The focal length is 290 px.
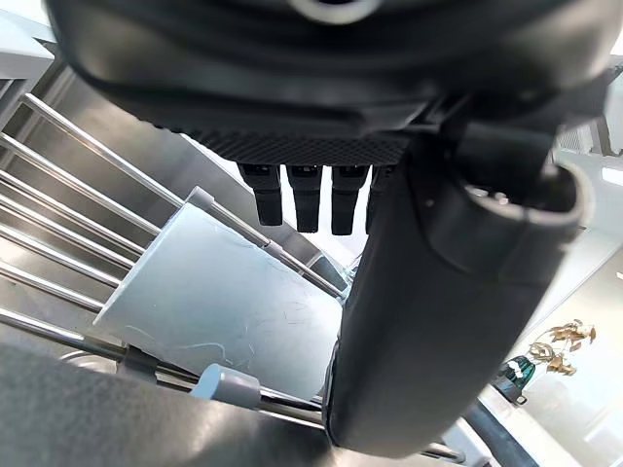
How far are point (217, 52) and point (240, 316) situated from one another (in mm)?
119

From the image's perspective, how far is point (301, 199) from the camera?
0.497 ft

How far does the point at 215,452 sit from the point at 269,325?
0.083 m

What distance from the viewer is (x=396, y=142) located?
0.067 m

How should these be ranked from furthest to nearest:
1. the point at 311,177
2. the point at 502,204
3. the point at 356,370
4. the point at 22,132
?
the point at 22,132 > the point at 311,177 > the point at 356,370 > the point at 502,204

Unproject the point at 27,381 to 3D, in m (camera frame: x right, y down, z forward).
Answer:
(-0.050, 0.023, 0.048)

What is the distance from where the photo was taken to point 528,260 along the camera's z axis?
43 millimetres

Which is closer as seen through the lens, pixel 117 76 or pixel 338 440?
pixel 117 76

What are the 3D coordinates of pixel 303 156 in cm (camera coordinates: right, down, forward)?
(-0.6, -2.4, 7.7)

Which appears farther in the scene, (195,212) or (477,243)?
(195,212)

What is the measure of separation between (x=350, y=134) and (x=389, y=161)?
2.7cm

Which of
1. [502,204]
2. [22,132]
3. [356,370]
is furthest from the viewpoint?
[22,132]

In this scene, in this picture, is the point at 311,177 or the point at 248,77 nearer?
the point at 248,77

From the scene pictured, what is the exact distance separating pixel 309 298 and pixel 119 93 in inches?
5.39

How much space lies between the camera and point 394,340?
0.055m

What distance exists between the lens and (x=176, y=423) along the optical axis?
6.3cm

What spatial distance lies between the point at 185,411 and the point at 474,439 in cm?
23.1

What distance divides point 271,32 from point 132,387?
0.235 feet

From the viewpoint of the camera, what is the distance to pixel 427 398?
0.198ft

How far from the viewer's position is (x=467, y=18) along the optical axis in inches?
1.43

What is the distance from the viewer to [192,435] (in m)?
0.064

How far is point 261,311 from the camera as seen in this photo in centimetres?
14.6

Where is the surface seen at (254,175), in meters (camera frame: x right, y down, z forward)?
(-0.032, -0.033, 0.132)
